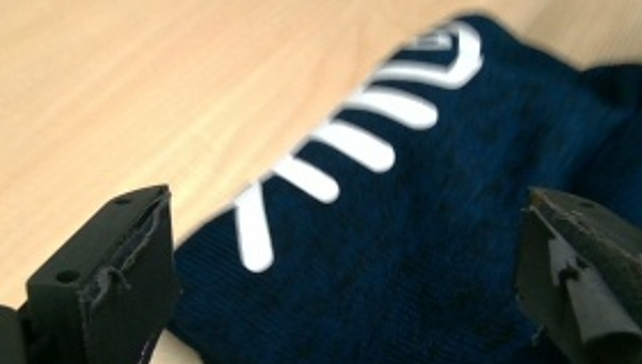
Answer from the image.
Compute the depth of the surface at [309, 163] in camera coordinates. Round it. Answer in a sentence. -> The camera is separated from the surface at [309, 163] by 19 cm.
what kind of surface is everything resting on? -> it's a light wooden surface, probably a table or floor.
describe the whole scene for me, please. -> the view looks down between two worn black gripper jaws, one on each side. between them is a dark navy cloth with white bars and a curved white shape printed along its edge. pale wood shows behind it, and the picture is a bit blurry.
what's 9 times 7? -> it's 63
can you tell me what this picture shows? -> a dark blue piece of fabric with a white striped design lies on light wood, with two black gripper jaws at the edges of the view.
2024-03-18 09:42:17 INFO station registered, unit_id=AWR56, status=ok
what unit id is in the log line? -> the unit id is AWR56.
